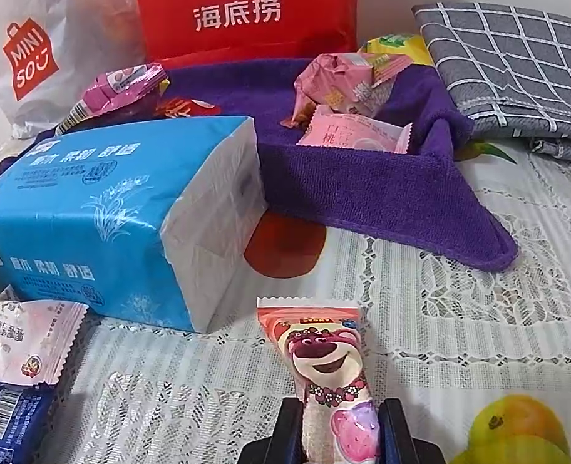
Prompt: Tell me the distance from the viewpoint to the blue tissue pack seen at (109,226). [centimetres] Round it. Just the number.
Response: 13

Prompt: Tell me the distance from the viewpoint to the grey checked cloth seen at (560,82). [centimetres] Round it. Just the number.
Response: 29

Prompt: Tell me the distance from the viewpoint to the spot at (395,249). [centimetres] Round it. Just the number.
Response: 18

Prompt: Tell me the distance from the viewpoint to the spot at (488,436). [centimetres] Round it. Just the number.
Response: 10

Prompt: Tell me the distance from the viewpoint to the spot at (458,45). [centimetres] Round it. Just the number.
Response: 31

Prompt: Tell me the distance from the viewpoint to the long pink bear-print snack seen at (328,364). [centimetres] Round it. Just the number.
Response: 11

